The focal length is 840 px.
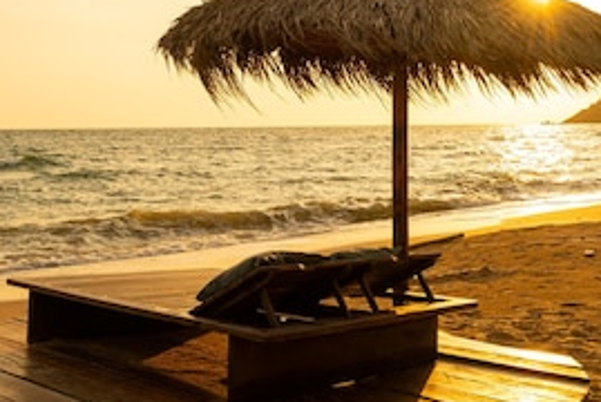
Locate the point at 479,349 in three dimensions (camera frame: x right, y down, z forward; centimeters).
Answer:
(113, 94, 549)

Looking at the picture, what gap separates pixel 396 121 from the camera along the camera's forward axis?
5.54m

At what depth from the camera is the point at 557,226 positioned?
15.3 m

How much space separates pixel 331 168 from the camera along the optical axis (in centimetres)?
3803

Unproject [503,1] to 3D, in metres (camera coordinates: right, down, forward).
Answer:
(1.26, -1.25, 5.23)

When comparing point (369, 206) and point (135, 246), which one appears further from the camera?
point (369, 206)

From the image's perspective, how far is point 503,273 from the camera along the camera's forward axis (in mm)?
10267

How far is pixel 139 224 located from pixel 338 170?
1992 centimetres

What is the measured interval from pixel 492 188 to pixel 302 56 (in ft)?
68.5

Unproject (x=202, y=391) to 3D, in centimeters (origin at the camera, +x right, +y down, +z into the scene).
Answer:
(-53, 102, 453)

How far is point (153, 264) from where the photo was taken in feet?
41.7

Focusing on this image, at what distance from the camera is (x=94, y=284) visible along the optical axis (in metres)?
5.21

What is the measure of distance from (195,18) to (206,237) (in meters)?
10.9

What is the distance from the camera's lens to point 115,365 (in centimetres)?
502

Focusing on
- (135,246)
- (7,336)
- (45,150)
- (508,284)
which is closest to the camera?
(7,336)

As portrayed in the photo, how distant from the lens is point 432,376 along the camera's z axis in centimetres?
488

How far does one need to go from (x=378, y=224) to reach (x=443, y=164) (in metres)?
22.3

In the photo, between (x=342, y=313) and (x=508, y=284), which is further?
(x=508, y=284)

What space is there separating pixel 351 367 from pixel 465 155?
46.5 m

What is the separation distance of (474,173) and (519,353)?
28917 millimetres

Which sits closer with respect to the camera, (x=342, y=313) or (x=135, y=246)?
(x=342, y=313)

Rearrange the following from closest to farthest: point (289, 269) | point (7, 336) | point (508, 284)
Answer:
point (289, 269) < point (7, 336) < point (508, 284)

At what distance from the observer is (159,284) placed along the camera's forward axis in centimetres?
522
